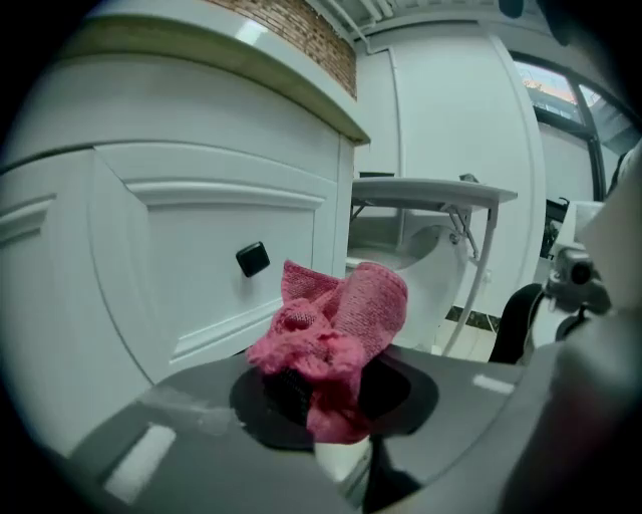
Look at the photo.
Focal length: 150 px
> In this picture, how far from the camera is point x=216, y=185? No need to be exact.
11 cm
> farther from camera: point x=348, y=301 or point x=186, y=296?
Point x=186, y=296
> depth from camera for point x=387, y=126
No need to be exact.
91 cm
> whats closer to the camera point x=458, y=215 or the crumpled pink knitted cloth near x=336, y=326
The crumpled pink knitted cloth near x=336, y=326
> Estimate the real-world distance between point x=186, y=296 and the crumpled pink knitted cloth near x=336, y=326. No need to be exact.
14 cm
> Please determine how far apart point x=458, y=215 and point x=216, y=185 are. No need to be exact.
77 cm
> From the camera, how far is point x=304, y=324? No need to be exact.
6 cm
